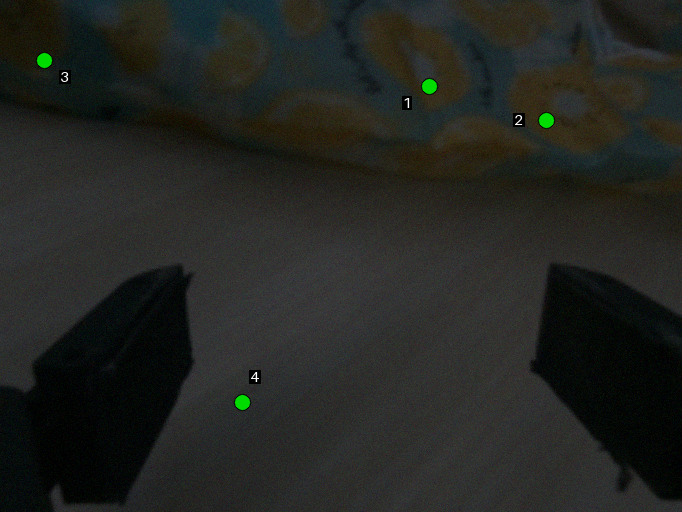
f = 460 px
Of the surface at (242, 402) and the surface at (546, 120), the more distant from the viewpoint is the surface at (546, 120).
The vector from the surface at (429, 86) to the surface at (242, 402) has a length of 128 millimeters.
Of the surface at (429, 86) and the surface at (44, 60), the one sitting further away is the surface at (429, 86).
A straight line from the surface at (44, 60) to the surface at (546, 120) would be 180 millimeters long.
